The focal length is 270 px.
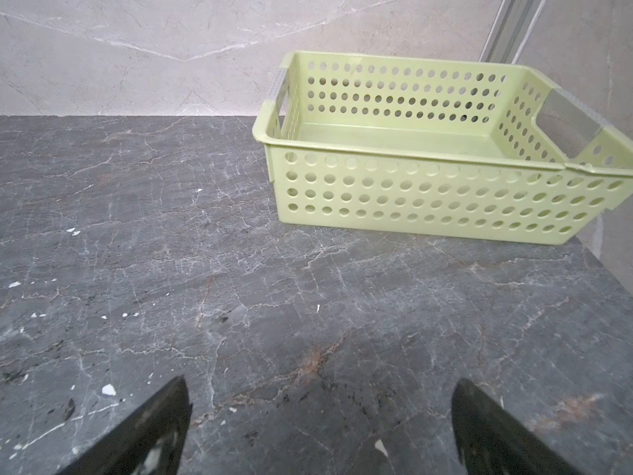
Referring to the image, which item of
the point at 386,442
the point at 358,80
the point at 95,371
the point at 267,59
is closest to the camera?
the point at 386,442

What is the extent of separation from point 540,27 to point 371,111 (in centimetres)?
23.8

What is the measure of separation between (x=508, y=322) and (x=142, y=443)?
0.227 m

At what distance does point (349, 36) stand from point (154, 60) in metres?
0.269

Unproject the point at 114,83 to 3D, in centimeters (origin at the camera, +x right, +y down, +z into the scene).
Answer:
(-28.4, -20.3, 38.2)

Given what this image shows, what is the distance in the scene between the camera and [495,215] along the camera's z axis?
0.220 meters

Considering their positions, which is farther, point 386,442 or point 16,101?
point 16,101

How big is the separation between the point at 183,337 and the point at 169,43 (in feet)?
1.199

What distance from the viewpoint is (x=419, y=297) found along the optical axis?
0.206 m

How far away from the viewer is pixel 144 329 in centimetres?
18.6

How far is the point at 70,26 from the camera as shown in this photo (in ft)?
1.102

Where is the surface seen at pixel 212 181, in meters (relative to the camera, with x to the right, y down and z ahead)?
(-0.113, -0.057, 0.292)

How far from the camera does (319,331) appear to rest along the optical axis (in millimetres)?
188

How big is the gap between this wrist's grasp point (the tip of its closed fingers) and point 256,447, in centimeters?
8.3

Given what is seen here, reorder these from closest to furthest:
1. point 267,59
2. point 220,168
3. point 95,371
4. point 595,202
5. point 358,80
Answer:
point 95,371 < point 595,202 < point 220,168 < point 358,80 < point 267,59

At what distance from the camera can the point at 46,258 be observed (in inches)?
8.73

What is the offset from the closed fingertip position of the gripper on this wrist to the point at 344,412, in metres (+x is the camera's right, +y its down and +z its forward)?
(0.015, 0.046, 0.062)

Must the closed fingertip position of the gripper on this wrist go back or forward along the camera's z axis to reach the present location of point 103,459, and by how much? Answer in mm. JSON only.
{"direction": "back", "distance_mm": 32}

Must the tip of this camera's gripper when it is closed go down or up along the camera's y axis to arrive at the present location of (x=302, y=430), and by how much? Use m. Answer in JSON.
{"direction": "down", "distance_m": 0.052}

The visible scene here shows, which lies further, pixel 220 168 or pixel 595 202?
pixel 220 168

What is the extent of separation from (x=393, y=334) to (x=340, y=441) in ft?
0.231

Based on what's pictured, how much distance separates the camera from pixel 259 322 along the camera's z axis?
0.626 feet

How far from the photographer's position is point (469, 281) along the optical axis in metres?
0.217

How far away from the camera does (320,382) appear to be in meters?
0.167

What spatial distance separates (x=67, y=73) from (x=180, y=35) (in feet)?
0.542

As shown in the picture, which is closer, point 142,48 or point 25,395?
point 25,395

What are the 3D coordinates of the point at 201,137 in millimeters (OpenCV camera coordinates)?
(-148, -121, 348)
